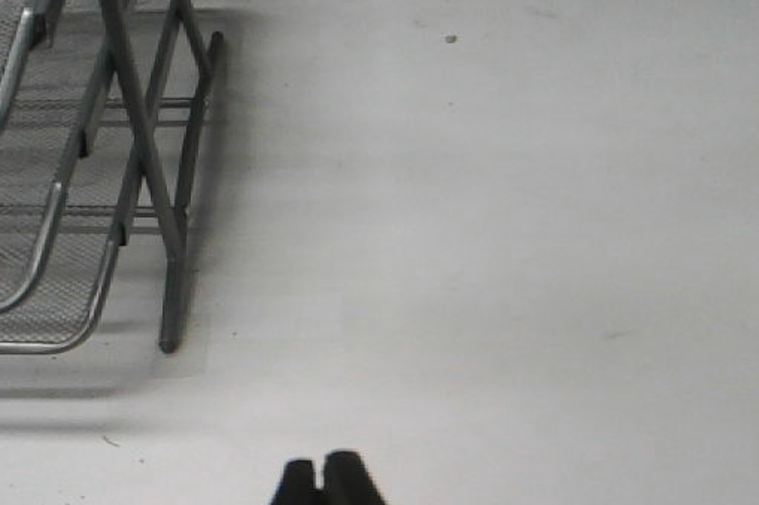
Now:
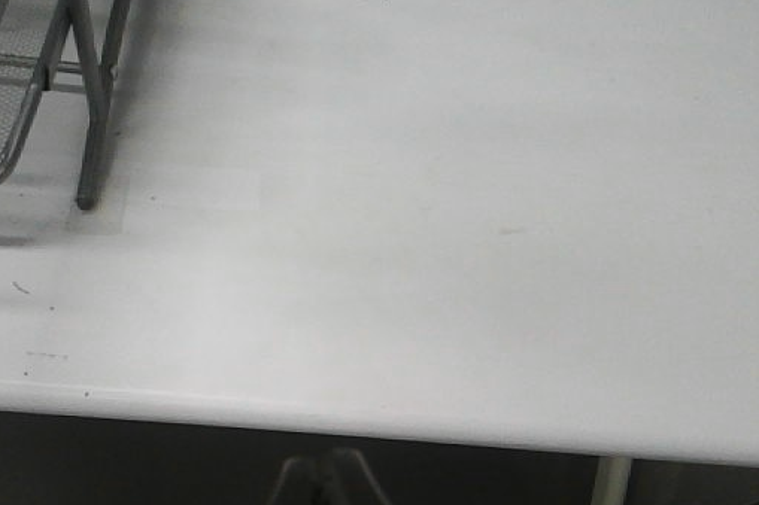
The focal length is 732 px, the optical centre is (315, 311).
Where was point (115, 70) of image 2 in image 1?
[189, 209]
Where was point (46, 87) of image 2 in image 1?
[123, 241]
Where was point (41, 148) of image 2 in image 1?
[123, 293]
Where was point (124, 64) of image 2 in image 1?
[197, 200]
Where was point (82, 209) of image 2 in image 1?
[166, 352]
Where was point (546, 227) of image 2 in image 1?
[655, 326]
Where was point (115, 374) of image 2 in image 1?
out of view
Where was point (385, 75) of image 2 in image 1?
[459, 181]
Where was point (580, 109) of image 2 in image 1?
[674, 193]
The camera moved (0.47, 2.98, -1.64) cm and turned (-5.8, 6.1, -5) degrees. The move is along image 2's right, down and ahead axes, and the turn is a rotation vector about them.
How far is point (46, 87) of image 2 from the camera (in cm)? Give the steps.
Same point in image 1: (123, 241)
Lens distortion: small
With the camera's turn undone = (123, 241) rotated by (5.8, -6.1, 5) degrees = (44, 141)
Parallax in y = 141 − 87 = 54 px
Pixels from centre = 141 − 311 = -170 px
Depth = (focal length × move down − pixels from centre × move ahead) ÷ parallax = (732 × 2.98 − (-170) × (-1.64)) ÷ 54 = (2181.36 − 278.8) ÷ 54 = 1902.56 ÷ 54 = 35.2 cm
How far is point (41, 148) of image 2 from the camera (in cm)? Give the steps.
Same point in image 1: (123, 293)
Lens distortion: small
With the camera's turn undone = (123, 293) rotated by (5.8, -6.1, 5) degrees = (41, 196)
Parallax in y = 196 − 148 = 48 px
Pixels from centre = 196 − 311 = -115 px
Depth = (focal length × move down − pixels from centre × move ahead) ÷ parallax = (732 × 2.98 − (-115) × (-1.64)) ÷ 48 = (2181.36 − 188.6) ÷ 48 = 1992.76 ÷ 48 = 41.5 cm
